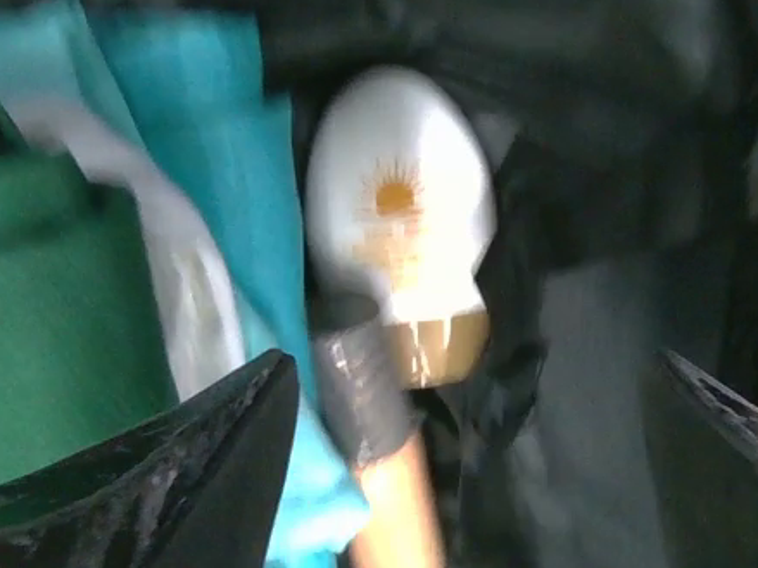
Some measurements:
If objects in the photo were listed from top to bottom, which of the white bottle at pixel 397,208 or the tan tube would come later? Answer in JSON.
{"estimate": "the tan tube"}
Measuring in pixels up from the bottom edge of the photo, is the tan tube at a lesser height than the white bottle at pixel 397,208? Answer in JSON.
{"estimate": "yes"}
